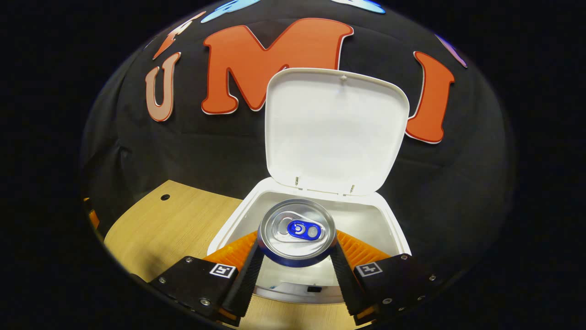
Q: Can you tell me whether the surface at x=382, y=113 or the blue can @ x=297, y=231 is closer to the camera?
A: The blue can @ x=297, y=231 is the nearer one.
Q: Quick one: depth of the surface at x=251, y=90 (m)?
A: The camera is 0.258 m from the surface at x=251, y=90.
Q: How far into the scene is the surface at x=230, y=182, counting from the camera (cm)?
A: The camera is 47.8 cm from the surface at x=230, y=182.
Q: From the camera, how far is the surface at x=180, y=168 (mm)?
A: I'd estimate 500 mm.
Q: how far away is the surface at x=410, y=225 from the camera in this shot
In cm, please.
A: The surface at x=410, y=225 sits about 43.3 cm away.
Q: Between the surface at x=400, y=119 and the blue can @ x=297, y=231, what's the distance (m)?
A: 0.190 m or so.
